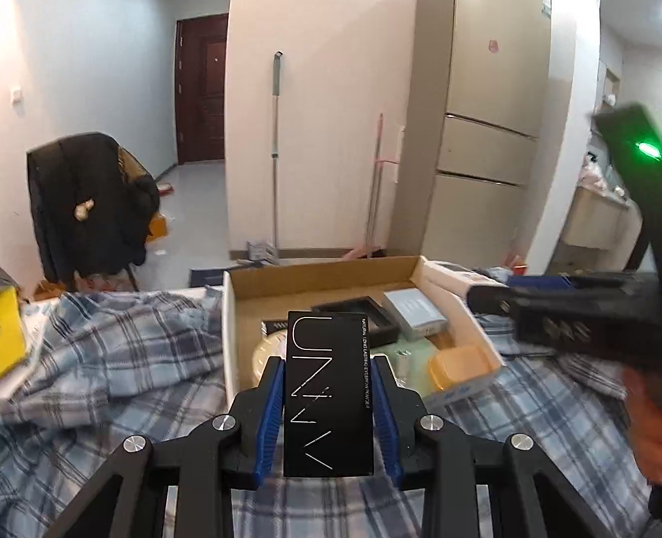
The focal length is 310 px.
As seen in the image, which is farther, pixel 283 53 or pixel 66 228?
pixel 283 53

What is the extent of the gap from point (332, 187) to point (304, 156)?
0.760 ft

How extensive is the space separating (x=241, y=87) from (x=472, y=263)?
4.774 feet

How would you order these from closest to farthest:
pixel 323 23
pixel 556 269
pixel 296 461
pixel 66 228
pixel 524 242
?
1. pixel 296 461
2. pixel 66 228
3. pixel 323 23
4. pixel 524 242
5. pixel 556 269

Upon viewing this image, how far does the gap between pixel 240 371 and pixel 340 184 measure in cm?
147.6

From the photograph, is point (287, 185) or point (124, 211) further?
point (287, 185)

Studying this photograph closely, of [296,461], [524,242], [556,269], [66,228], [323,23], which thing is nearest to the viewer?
[296,461]

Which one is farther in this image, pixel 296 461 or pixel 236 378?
pixel 236 378

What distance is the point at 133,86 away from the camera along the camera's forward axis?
7.075 feet

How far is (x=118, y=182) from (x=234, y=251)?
854 mm

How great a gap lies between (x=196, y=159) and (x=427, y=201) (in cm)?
358.0

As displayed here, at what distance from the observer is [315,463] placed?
95 mm

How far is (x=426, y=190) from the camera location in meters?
1.29

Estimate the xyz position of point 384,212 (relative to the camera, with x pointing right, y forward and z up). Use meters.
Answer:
(0.308, 1.739, 0.327)

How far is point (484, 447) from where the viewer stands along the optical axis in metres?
0.06

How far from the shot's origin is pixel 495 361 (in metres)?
0.25

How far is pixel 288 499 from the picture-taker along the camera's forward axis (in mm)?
168

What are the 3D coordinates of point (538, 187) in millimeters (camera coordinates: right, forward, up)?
(1153, 1373, 466)

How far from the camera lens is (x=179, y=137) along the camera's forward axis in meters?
3.55

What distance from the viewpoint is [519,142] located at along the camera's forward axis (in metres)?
1.09

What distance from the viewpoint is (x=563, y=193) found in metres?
1.33

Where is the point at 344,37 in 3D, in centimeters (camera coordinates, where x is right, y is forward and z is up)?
(7.0, 120.1, 115.8)

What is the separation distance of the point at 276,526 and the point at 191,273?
167.2 centimetres
